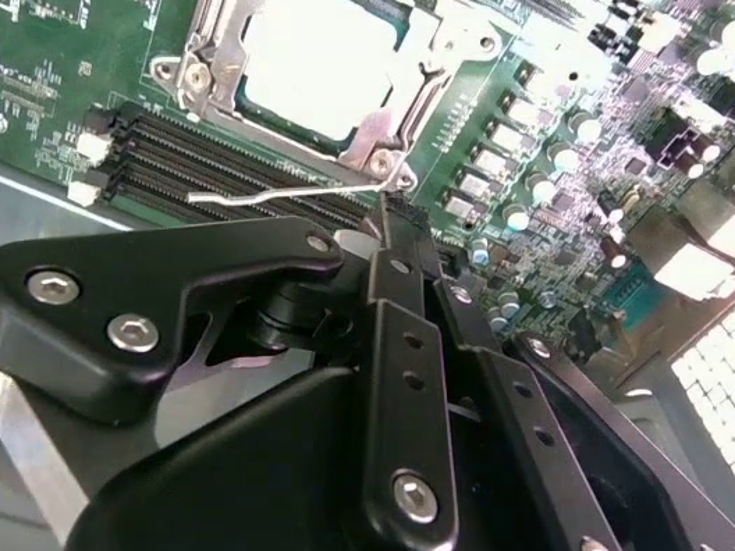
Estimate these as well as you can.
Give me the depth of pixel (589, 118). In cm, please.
18.6 centimetres
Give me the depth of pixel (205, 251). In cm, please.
9.5 centimetres
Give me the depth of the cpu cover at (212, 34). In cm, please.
17.3 centimetres
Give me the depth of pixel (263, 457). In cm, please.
7.0 centimetres
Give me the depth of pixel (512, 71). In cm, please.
18.3 centimetres
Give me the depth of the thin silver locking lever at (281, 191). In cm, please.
20.9 centimetres
